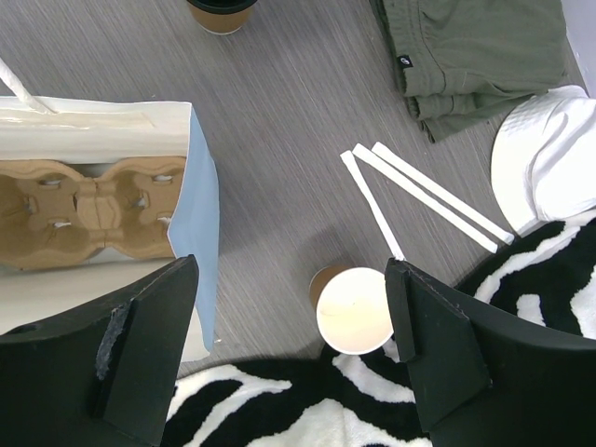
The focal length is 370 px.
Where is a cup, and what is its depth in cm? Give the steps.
Location: (222, 18)
Edges: (194, 17), (249, 17)
Span in pixels = 249 - 194 = 55 px
Actual span ≈ 5.5 cm
Distance from the camera = focal length · actual span / span in pixels = 370 · 5.5 / 55 = 37.0 cm
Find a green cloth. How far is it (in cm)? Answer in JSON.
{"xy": [480, 56], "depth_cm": 42.1}
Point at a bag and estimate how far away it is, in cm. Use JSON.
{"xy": [81, 137], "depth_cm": 22.8}
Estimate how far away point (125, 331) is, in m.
0.09
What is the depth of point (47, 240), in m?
0.36
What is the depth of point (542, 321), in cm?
38.3
